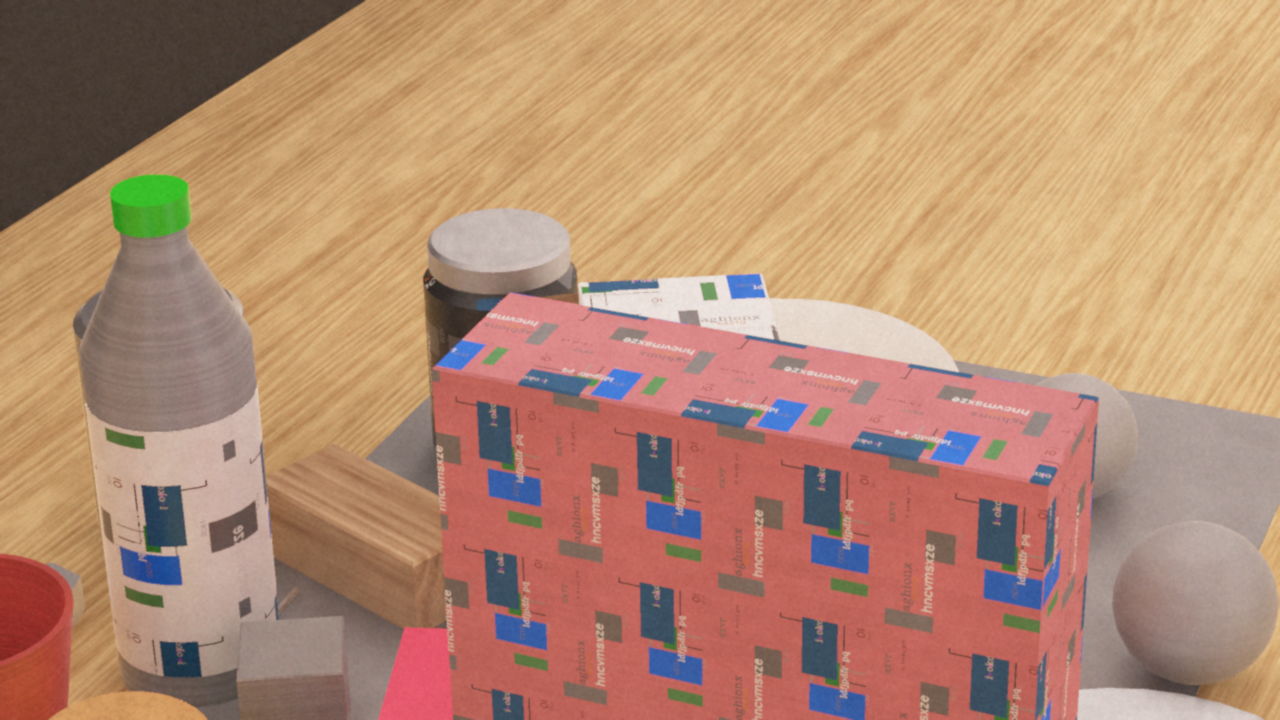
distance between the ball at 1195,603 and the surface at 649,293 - 0.268m
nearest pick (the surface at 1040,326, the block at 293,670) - The block at 293,670
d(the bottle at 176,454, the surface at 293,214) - 0.495m
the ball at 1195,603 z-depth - 1.102m
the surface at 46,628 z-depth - 1.088m
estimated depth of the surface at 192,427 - 1.081m
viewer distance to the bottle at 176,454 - 1.084m
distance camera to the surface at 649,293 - 1.002m
